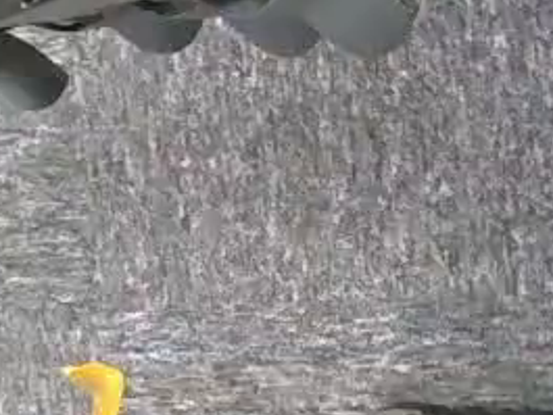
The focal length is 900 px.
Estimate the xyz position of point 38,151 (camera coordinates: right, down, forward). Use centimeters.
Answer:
(-17.0, -4.0, 63.3)

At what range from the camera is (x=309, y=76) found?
54.2cm

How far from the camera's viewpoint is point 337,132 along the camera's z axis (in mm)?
538

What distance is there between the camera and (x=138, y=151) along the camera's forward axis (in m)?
0.60

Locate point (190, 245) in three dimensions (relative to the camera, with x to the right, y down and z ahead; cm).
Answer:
(-5.7, 2.5, 58.9)

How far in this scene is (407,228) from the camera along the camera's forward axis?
1.728ft

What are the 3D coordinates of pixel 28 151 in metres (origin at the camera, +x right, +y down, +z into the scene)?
(-0.179, -0.040, 0.637)

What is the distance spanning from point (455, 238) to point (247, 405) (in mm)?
177

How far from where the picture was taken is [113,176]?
60.8 cm

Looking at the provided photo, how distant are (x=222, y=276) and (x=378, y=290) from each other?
0.344 ft

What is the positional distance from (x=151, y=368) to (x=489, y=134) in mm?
274

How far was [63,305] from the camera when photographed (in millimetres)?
640

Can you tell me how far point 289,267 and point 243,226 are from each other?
0.131 feet

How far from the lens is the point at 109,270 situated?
0.62 metres

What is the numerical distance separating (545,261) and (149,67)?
0.27m

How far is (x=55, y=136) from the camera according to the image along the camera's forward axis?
2.052ft

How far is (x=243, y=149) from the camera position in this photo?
0.56m
